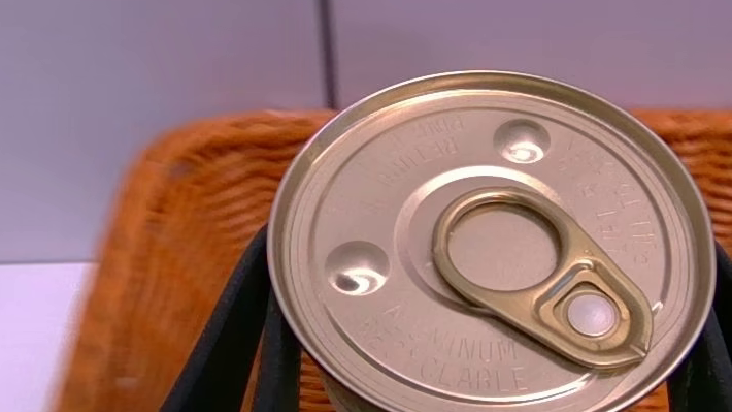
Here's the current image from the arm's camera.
Distance (the tin can @ (495, 268), the gold pull-tab lid @ (581, 310)): 0.014 metres
est. length of the gold pull-tab lid: 0.035 metres
the tin can depth from viewpoint: 0.101 metres
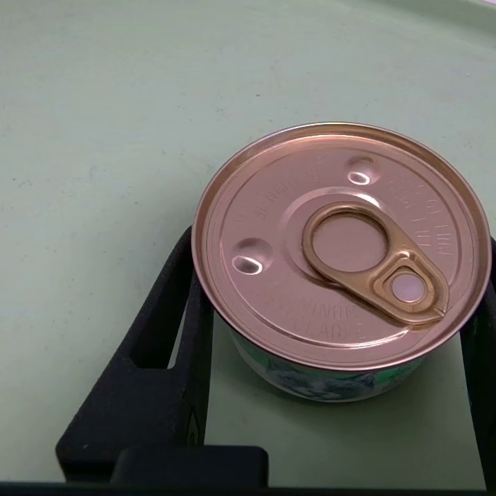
Distance (the gold pull-tab lid @ (402, 286), the small tin can @ (341, 233)): 0.019 metres
the small tin can depth from viewpoint: 0.103 metres
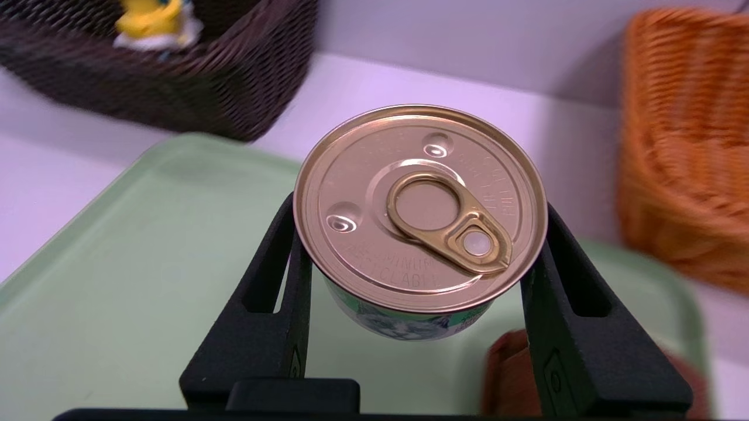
Distance (the gold pull-tab lid @ (471, 241), the orange basket @ (682, 199)): 0.124 metres
the orange basket depth from viewpoint: 0.160 metres
